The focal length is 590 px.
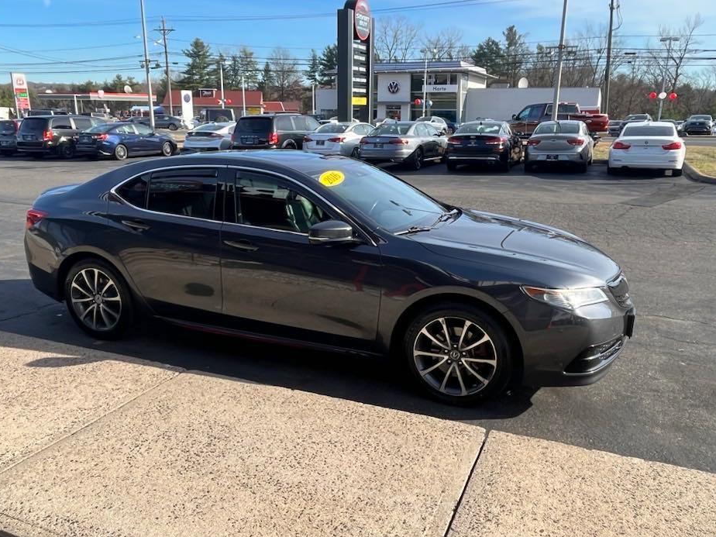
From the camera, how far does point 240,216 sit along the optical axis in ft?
14.1

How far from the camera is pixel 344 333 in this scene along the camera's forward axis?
399cm

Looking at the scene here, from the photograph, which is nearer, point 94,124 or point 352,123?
point 352,123

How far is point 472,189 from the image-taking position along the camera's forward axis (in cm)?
1440

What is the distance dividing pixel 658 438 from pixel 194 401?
276 centimetres

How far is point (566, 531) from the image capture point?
2524 millimetres

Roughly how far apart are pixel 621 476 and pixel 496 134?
16286 millimetres

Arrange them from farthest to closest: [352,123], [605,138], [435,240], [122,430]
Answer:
[605,138], [352,123], [435,240], [122,430]

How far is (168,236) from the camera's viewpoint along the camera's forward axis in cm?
446

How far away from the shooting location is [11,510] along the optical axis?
264 centimetres

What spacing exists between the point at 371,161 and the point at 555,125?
5.98 m

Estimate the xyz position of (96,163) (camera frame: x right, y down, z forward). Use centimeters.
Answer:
(-1032, -413, 2328)

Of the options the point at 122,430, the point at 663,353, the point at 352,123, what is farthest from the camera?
the point at 352,123

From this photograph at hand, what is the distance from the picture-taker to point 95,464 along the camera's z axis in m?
2.98

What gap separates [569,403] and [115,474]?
277cm

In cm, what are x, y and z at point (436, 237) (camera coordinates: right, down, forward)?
(53, -21, 398)

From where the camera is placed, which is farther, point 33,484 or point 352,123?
point 352,123

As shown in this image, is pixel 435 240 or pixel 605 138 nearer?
pixel 435 240

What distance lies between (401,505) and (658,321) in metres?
3.70

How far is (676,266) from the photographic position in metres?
7.20

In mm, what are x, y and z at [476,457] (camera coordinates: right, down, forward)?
(618, 982, 3075)

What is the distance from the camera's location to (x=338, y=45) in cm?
2470

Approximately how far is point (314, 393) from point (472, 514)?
1.57 m
